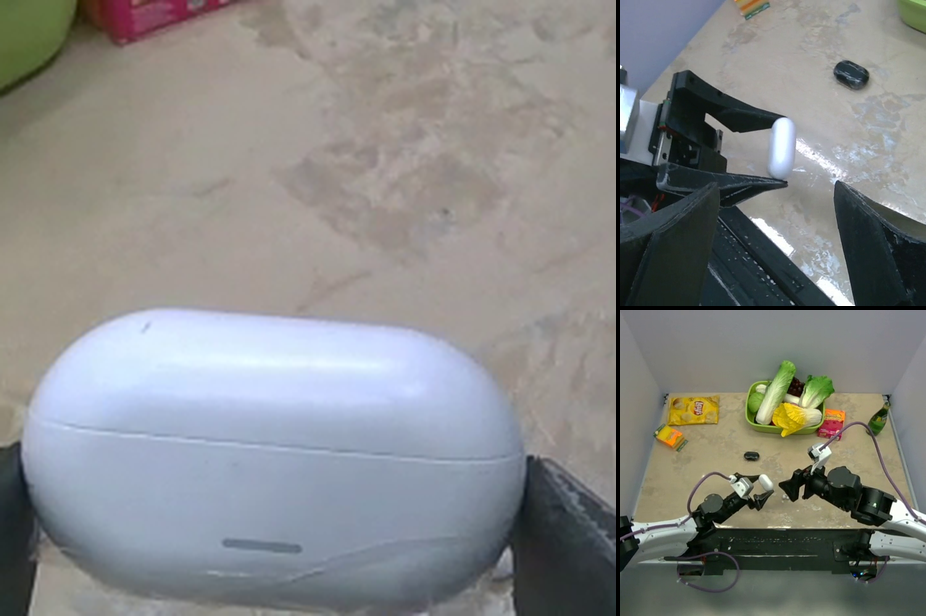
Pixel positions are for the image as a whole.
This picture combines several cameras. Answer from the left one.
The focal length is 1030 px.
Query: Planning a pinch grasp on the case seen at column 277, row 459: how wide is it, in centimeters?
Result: Maybe 3.8 cm.
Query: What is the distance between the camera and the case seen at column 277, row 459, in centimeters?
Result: The camera is 12.7 cm from the case seen at column 277, row 459.
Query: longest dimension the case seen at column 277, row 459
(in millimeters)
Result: Maybe 64 mm.
